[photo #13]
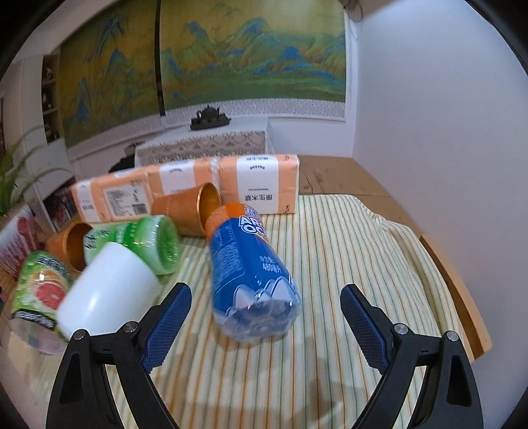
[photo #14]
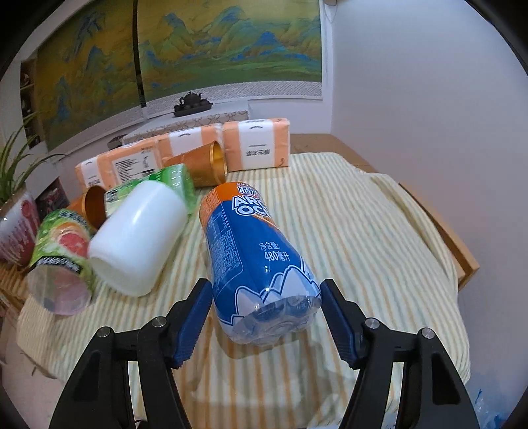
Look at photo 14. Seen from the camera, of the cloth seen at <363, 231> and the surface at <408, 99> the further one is the surface at <408, 99>.
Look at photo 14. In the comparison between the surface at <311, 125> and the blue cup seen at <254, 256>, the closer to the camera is the blue cup seen at <254, 256>.
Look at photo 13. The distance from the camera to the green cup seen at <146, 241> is 17.5 cm.
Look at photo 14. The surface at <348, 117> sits 125.7 cm from the camera.
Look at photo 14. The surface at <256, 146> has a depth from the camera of 32.0 cm.
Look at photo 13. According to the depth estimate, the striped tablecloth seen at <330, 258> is 23.3 cm from the camera.
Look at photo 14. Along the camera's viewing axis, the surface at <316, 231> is 22.5 cm out.
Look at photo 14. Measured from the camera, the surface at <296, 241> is 21.5 cm away.
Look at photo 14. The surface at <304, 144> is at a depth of 141.2 cm.
